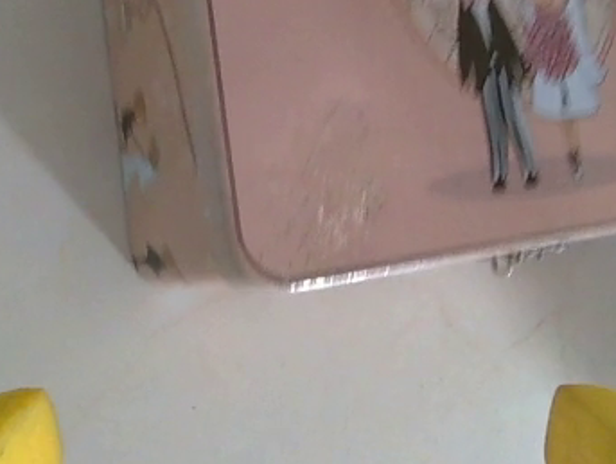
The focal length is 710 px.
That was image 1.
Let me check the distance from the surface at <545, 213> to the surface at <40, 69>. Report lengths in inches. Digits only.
6.8

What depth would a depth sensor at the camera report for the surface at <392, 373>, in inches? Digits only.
11.8

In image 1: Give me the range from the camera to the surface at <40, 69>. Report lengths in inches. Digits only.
9.1

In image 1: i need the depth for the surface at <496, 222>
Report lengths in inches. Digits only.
8.7

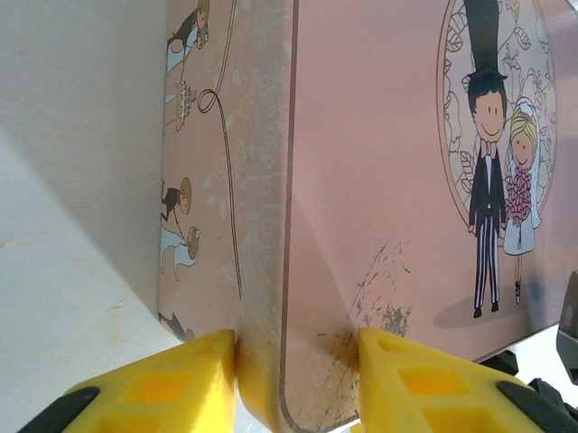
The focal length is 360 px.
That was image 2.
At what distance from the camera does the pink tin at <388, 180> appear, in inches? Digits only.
4.0

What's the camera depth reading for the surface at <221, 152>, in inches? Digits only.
3.9

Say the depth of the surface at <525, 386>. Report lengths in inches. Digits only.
2.4

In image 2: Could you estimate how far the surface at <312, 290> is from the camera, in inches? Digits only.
3.4

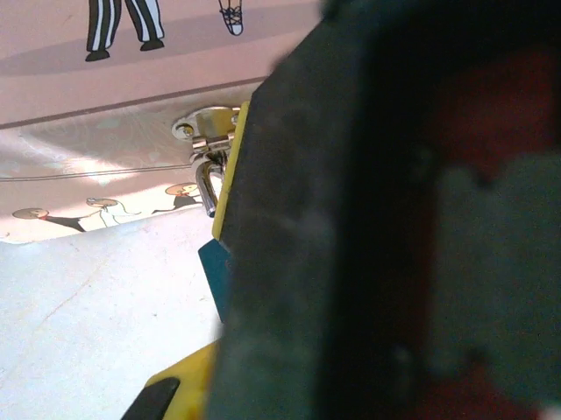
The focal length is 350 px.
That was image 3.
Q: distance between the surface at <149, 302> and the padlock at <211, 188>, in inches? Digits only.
3.0

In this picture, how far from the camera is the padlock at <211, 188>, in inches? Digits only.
4.3

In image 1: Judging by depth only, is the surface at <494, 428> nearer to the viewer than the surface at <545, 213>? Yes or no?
no

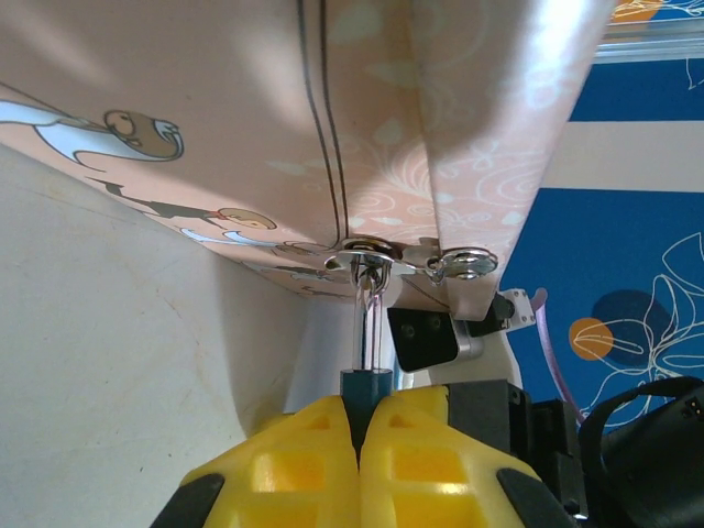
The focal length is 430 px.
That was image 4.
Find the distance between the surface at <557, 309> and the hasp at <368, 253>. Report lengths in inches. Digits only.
24.6

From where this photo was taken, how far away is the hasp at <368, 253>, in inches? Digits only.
3.9

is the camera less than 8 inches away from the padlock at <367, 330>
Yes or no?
yes

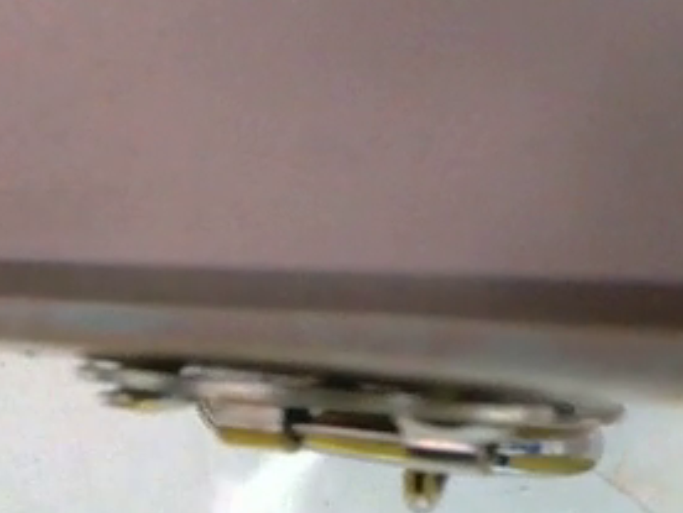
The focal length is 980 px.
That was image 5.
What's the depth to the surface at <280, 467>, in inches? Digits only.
5.1

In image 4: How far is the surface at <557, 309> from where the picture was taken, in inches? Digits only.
25.2

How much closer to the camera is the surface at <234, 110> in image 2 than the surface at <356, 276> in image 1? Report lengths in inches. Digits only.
3.9

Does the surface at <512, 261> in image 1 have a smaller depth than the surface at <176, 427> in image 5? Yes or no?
no

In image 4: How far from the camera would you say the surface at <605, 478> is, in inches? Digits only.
7.6

